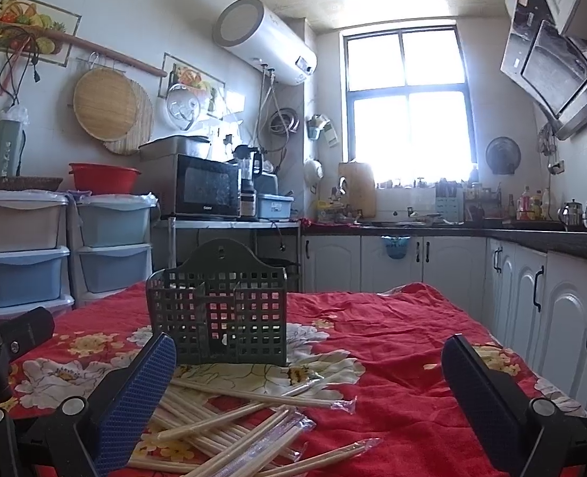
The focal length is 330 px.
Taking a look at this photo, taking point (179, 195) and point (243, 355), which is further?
point (179, 195)

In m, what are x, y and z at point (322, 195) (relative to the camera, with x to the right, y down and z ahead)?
(0.249, -0.368, 2.782)

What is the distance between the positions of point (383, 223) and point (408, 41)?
1.831m

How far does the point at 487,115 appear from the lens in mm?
2197

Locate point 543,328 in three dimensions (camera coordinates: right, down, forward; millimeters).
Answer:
(641, 228, 637)

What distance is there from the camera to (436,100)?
2.478 metres

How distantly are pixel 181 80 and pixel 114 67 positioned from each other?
501mm

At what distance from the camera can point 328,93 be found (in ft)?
9.252

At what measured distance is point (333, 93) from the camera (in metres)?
2.803

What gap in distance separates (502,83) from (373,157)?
1353 millimetres

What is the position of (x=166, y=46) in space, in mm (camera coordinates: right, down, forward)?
(-758, -1134, 1583)

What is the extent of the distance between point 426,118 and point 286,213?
1.492 meters

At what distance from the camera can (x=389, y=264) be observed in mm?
2042

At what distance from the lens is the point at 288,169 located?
262.2 cm

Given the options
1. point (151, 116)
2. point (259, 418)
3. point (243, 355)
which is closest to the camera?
point (259, 418)

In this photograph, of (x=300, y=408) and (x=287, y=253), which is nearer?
(x=300, y=408)

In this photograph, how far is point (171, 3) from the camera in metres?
1.551

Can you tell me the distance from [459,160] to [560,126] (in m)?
1.085

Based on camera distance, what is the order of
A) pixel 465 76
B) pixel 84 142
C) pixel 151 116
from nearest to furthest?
pixel 84 142
pixel 151 116
pixel 465 76

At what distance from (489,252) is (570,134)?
0.893 metres

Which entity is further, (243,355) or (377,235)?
(377,235)

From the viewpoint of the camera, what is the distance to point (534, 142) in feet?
6.480

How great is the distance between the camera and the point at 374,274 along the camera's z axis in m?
2.091
